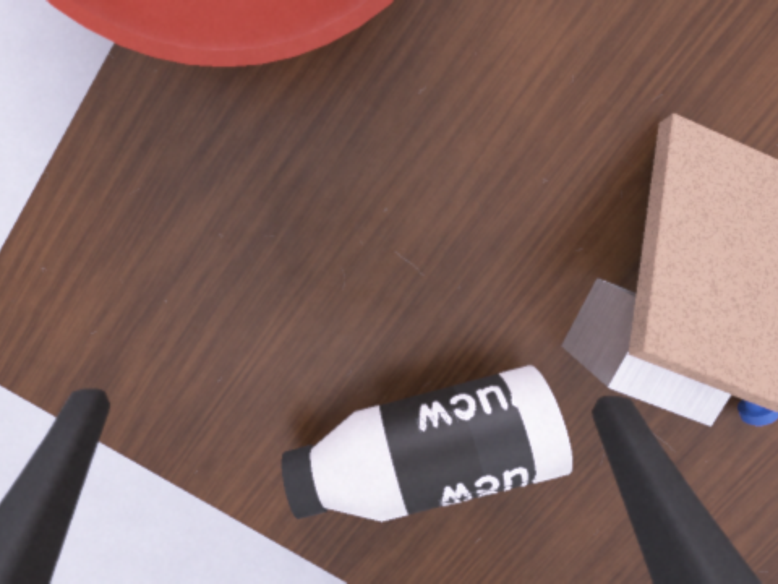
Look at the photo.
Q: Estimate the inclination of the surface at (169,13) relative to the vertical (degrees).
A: 36
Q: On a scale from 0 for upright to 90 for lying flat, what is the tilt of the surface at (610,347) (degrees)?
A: 0
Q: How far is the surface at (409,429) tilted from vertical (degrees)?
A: 33
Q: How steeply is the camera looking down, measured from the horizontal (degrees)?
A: 73
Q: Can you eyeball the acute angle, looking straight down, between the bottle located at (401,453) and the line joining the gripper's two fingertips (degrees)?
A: 17
